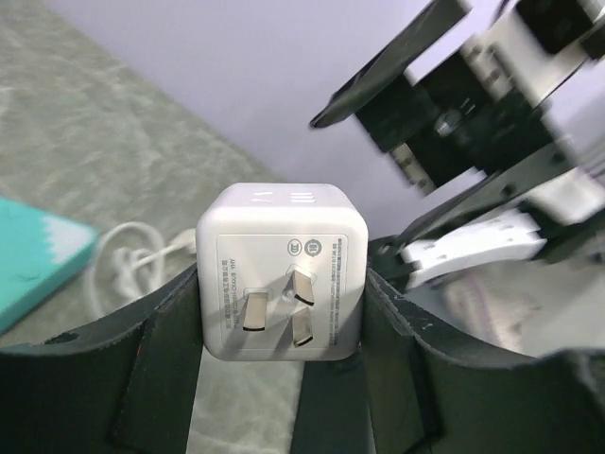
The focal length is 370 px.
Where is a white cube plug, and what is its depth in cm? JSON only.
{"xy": [282, 248], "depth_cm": 11.8}
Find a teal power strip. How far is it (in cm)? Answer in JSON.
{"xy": [47, 248], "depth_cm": 33.0}
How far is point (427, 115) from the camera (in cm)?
26.2
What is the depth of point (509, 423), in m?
0.045
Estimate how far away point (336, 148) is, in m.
0.747
